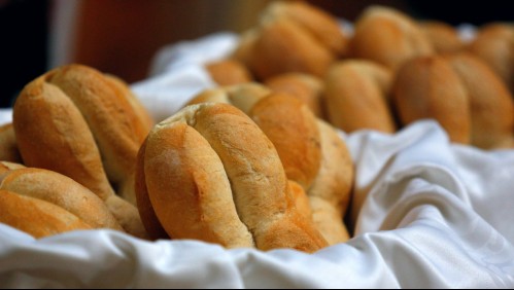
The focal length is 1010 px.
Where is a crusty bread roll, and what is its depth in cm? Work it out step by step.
Position in the image: (221, 183)
Opposite edges: (151, 132), (318, 249)
Size in the image = sqrt((318 - 151)^2 + (249 - 132)^2) = 204 px
True size: about 11.0 cm
Depth = focal length * true size / size in the image = 1010 * 11.0 / 204 = 54.5 cm
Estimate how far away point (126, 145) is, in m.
0.630
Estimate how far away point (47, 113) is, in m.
0.603
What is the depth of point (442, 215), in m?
0.611
